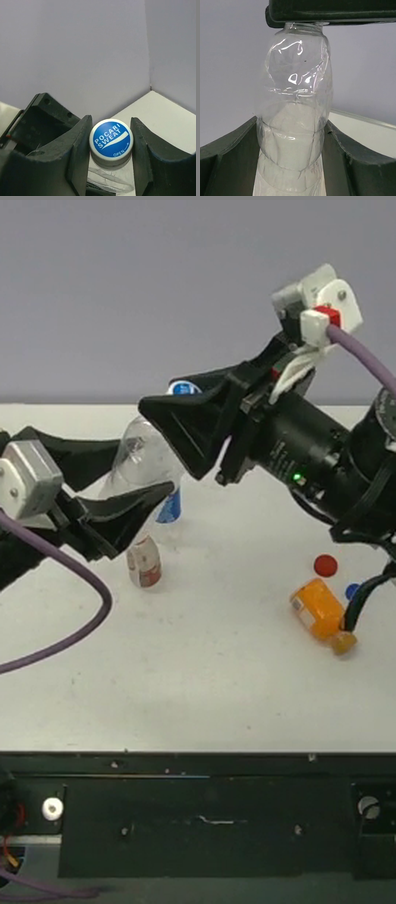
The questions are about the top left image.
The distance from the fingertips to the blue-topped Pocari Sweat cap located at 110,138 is 3.6 centimeters.
